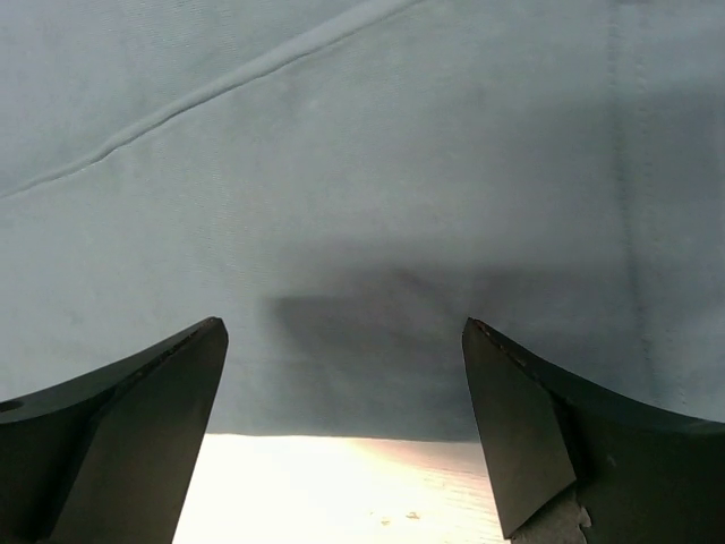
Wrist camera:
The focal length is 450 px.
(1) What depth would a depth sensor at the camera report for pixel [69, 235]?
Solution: About 20cm
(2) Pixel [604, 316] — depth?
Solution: About 14cm
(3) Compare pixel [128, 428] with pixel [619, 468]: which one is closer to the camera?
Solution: Pixel [619, 468]
